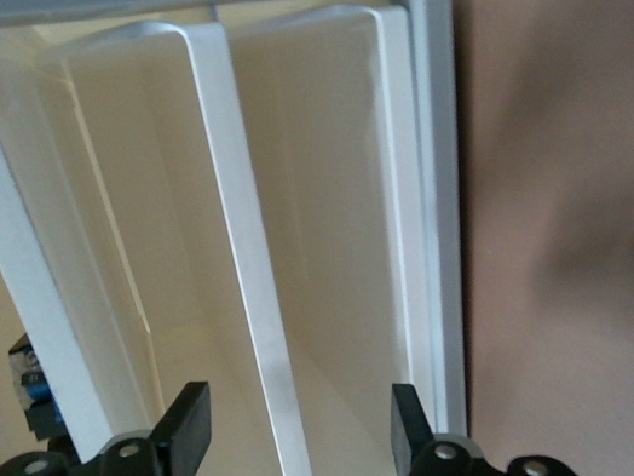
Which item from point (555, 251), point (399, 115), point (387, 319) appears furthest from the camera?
point (387, 319)

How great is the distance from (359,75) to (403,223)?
6.2 cm

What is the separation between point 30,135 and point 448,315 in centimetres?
17.3

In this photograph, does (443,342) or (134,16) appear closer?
(134,16)

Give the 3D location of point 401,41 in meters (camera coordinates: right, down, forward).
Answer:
(0.031, -0.072, 0.171)

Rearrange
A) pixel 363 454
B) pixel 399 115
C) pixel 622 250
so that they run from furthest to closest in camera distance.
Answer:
pixel 363 454, pixel 399 115, pixel 622 250

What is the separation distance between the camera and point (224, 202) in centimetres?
15.1

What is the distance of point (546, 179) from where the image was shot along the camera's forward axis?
15.6cm

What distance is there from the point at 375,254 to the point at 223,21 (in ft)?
0.390

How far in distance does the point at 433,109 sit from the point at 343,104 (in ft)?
0.150

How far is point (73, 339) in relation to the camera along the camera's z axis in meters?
0.143

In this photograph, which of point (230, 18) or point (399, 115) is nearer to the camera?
point (230, 18)

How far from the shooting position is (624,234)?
13.4 cm

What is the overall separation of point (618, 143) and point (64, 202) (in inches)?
7.17

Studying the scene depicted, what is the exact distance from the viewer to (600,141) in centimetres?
13.5

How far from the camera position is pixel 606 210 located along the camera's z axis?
13.8 cm

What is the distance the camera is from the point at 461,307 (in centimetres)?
20.9

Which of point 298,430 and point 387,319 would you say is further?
point 387,319

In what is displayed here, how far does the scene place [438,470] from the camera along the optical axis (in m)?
0.106

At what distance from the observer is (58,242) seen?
0.498ft

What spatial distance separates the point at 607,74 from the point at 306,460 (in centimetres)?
17.0

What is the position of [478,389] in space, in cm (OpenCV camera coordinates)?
(7.7, 7.2, 21.9)

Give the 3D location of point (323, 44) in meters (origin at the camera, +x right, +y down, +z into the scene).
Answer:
(0.003, -0.084, 0.204)
